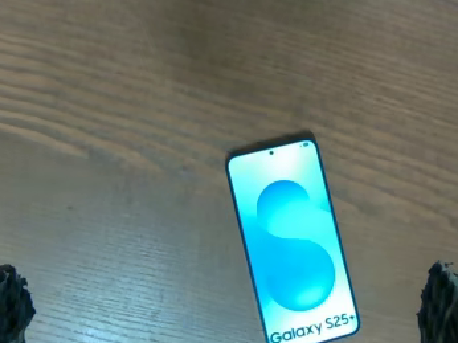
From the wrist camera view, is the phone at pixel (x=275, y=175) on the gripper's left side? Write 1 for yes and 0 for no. 0
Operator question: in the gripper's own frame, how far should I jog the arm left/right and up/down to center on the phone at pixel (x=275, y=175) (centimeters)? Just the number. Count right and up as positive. (3.7, -9.7)
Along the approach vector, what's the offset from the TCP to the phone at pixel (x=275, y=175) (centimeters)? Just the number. 21.9
